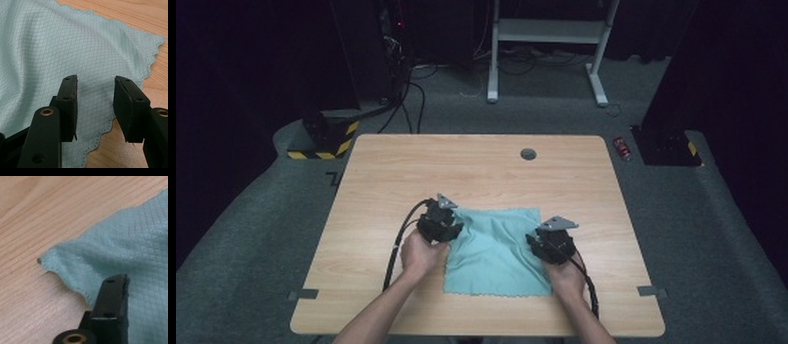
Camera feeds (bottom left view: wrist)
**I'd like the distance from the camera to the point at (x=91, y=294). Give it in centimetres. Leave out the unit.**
12.4

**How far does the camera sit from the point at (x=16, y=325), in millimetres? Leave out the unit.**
138

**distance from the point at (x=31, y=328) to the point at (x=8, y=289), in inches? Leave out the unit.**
1.0

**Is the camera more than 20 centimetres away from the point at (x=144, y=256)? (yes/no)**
No.

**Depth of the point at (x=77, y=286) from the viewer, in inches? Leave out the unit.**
5.0

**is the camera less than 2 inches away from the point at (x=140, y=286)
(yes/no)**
No.

